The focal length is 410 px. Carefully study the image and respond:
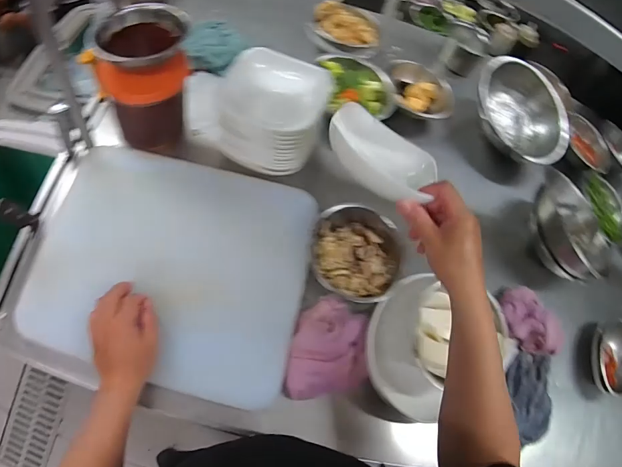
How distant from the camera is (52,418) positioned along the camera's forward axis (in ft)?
3.72

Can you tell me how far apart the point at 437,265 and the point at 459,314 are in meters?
0.06

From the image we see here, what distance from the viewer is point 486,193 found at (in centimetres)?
84.4

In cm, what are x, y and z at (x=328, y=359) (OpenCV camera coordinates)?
(2.8, 17.4, 55.7)

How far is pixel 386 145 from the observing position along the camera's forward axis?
505 millimetres

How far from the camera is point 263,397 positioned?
0.60 metres

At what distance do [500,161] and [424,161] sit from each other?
452mm

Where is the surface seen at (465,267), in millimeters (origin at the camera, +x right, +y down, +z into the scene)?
(164, 35, 409)

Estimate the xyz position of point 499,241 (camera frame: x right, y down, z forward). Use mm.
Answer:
(381, 15, 763)

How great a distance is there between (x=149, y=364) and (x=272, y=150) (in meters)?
0.36

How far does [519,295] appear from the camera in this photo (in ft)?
2.30

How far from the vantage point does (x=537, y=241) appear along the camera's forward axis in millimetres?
723

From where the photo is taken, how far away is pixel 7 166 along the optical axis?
0.87 m

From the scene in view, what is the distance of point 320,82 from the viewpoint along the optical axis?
590 millimetres

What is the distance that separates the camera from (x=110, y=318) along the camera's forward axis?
0.46m

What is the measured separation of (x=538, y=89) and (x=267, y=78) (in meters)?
0.67
